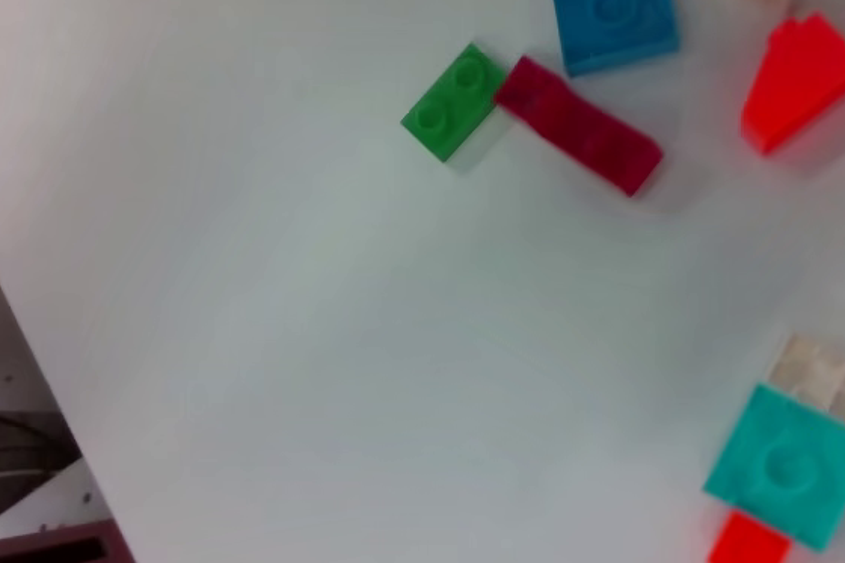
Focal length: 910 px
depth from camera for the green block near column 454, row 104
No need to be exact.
approx. 11 inches
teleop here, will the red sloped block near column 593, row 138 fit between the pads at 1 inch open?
yes
